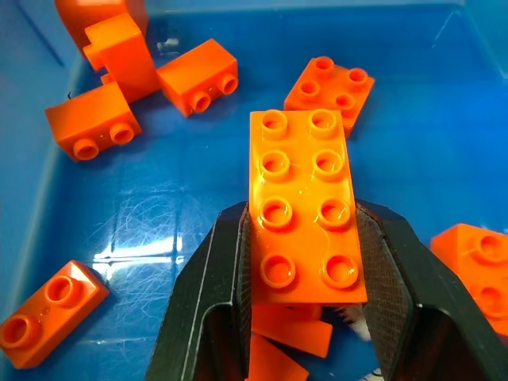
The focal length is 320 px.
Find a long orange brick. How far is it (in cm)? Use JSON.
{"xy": [305, 209], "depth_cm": 9.4}
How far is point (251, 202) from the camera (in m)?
0.099
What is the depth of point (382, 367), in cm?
7.1
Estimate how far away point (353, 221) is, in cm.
9.3
